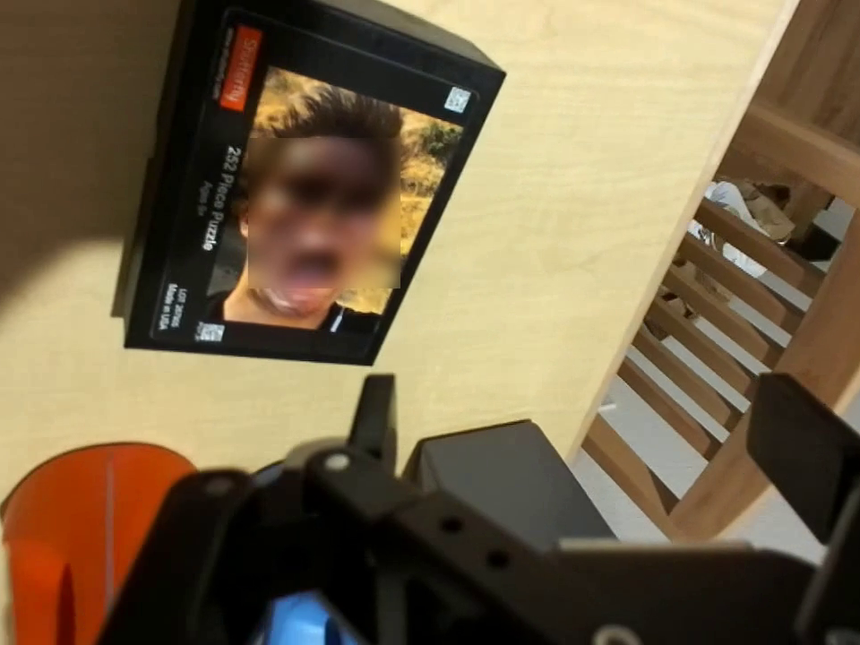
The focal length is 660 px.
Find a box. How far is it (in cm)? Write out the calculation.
Location: (330, 97)
Edges: (154, 151), (440, 216)
Apparent span = sqrt((440 - 154)^2 + (216 - 151)^2) = 293 px
Real span: about 14.6 cm
Distance = focal length * real span / apparent span = 660 * 14.6 / 293 = 32.9 cm
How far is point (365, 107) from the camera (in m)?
0.312
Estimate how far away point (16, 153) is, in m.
0.312
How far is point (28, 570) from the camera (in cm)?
37.7
